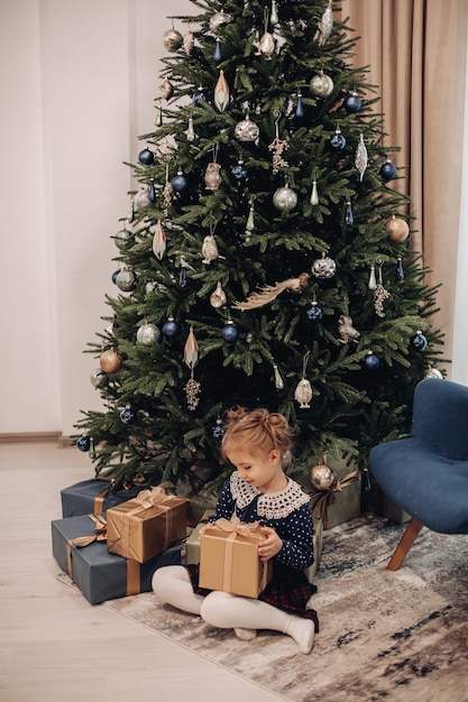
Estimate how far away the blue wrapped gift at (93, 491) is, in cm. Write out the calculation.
Endpoints: (61, 501), (139, 489)
Actual size ~ 27.8 cm
Size in pixels = sqrt((139 - 61)**2 + (501 - 489)**2) = 79 px
Focal length ~ 740 px
Distance from the camera = focal length * actual size / size in pixels = 740 * 27.8 / 79 = 260.4 cm
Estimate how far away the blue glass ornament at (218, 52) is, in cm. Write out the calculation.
Endpoints: (217, 38), (217, 63)
Actual size ~ 7.7 cm
Size in pixels = 63 - 38 = 25 px
Distance from the camera = focal length * actual size / size in pixels = 740 * 7.7 / 25 = 227.9 cm
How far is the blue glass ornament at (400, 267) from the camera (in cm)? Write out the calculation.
Endpoints: (400, 257), (400, 281)
Actual size ~ 8.3 cm
Size in pixels = 281 - 257 = 24 px
Distance from the camera = focal length * actual size / size in pixels = 740 * 8.3 / 24 = 255.9 cm
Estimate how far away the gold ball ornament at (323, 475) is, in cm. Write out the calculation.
Endpoints: (322, 463), (322, 491)
Actual size ~ 8.8 cm
Size in pixels = 491 - 463 = 28 px
Distance from the camera = focal length * actual size / size in pixels = 740 * 8.8 / 28 = 232.6 cm
